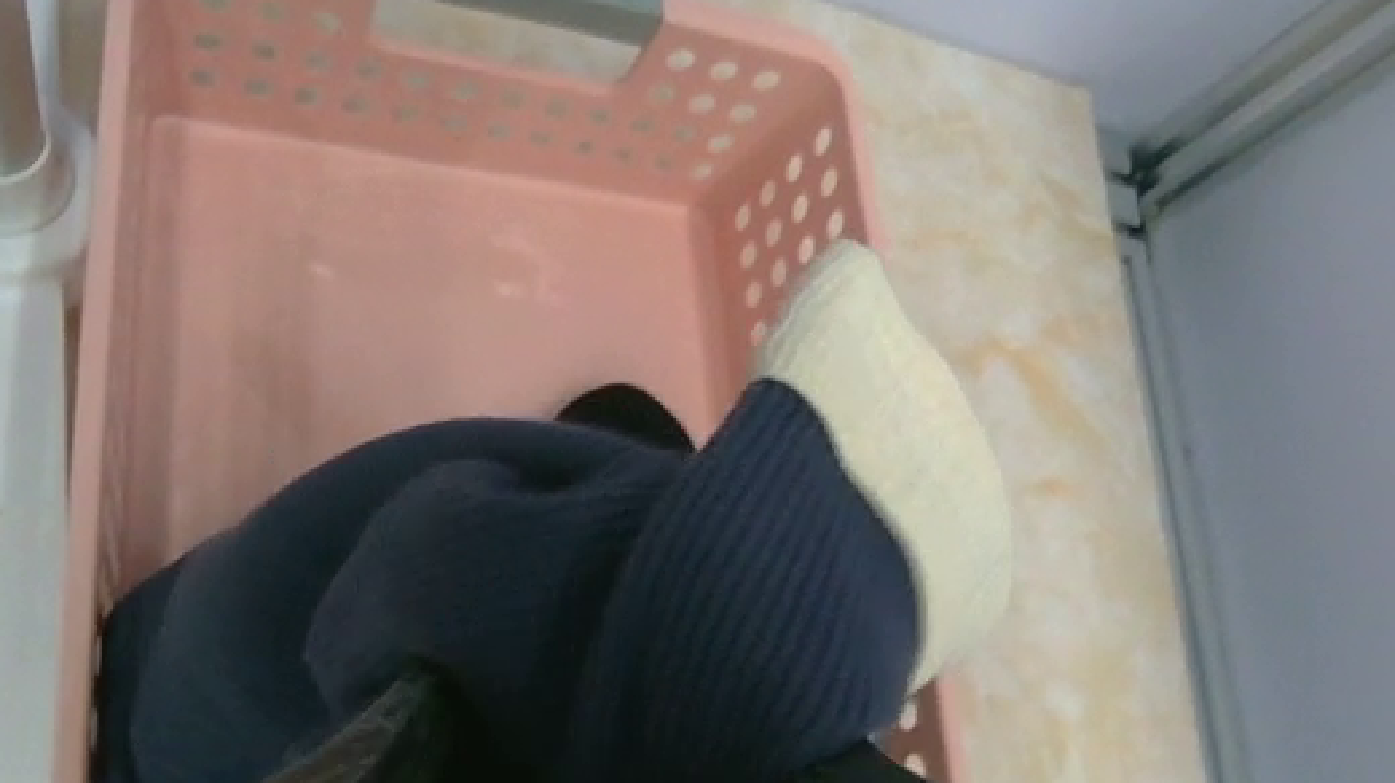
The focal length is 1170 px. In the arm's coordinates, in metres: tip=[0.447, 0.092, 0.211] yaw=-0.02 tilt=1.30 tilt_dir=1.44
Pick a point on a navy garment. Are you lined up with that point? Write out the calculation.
Navy garment: pixel (650, 599)
Spot straight below the gripper: (608, 674)
Error right in the picture ≈ -0.011 m (as if seen from straight overhead; perspective puts the point's pixel right of the landing spot)
Error up in the picture ≈ -0.003 m
Picture right, in the arm's axes = (cos(yaw), sin(yaw)) = (cos(-0.02), sin(-0.02)) = (1.000, -0.020)
Picture up, in the arm's axes = (-sin(yaw), cos(yaw)) = (0.020, 1.000)
Move = error right × picture right + error up × picture up = -0.011 × (1.000, -0.020) + (-0.003) × (0.020, 1.000) = (-0.011, -0.003) m
New position = tip + move = (0.447, 0.092) + (-0.011, -0.003) = (0.436, 0.089) m
Length of the move = √((-0.011)² + (-0.003)²) = 0.011 m
Lined up (within 0.02 m)? 0.011 < 0.02, so yes
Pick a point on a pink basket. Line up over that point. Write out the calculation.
Pink basket: pixel (422, 231)
Spot straight below the gripper: (608, 674)
Error right in the picture ≈ 0.001 m
Error up in the picture ≈ 0.191 m
Picture right, in the arm's axes = (cos(yaw), sin(yaw)) = (cos(-0.02), sin(-0.02)) = (1.000, -0.020)
Picture up, in the arm's axes = (-sin(yaw), cos(yaw)) = (0.020, 1.000)
Move = error right × picture right + error up × picture up = 0.001 × (1.000, -0.020) + 0.191 × (0.020, 1.000) = (0.005, 0.191) m
New position = tip + move = (0.447, 0.092) + (0.005, 0.191) = (0.452, 0.283) m
Length of the move = √(0.005² + 0.191²) = 0.191 m
Already lined up (within 0.02 m)? 0.191 ≥ 0.02, so no
